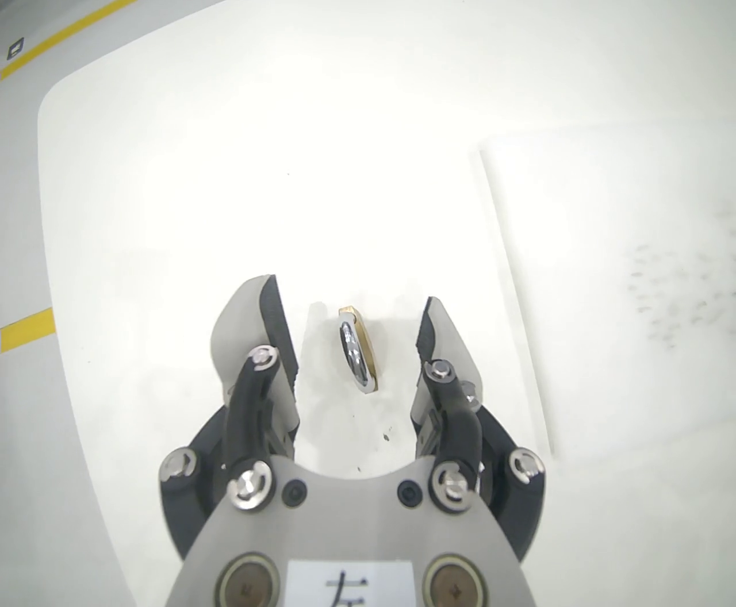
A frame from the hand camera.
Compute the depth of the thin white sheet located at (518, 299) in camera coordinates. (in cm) 16.4 cm
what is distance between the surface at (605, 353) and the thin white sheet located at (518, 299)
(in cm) 6.1 cm
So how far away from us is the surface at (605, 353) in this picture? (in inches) 6.2 in
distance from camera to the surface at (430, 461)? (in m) 0.066 m
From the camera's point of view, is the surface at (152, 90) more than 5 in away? Yes
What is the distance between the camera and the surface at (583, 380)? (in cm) 15.8 cm
